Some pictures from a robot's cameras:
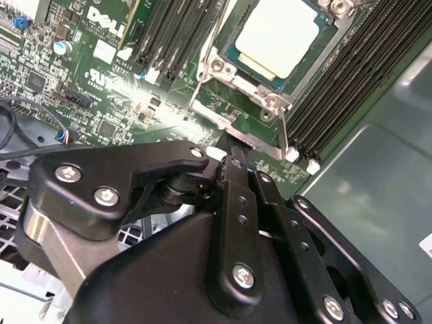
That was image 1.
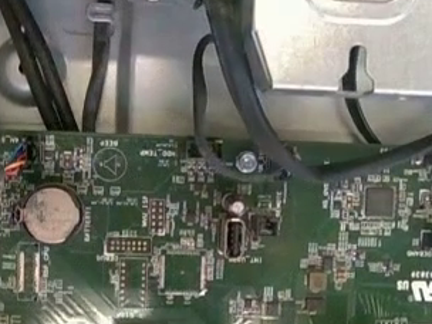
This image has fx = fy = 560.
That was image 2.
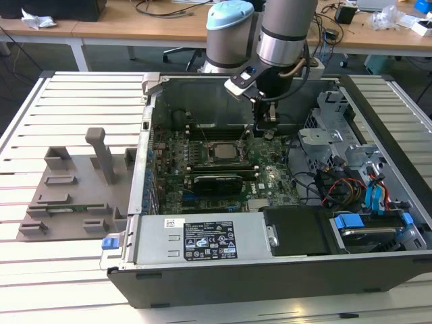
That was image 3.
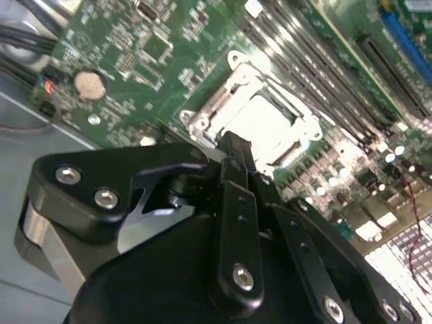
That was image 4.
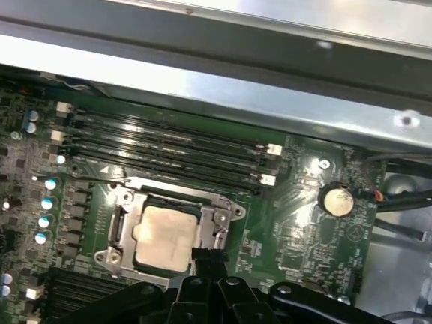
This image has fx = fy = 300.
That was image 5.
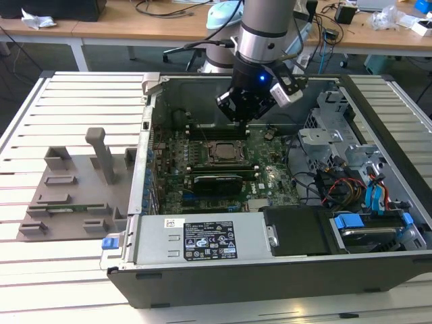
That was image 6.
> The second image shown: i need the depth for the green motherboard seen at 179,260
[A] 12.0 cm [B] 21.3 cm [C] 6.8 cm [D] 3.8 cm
[B]
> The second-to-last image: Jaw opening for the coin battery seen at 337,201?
2.4 cm
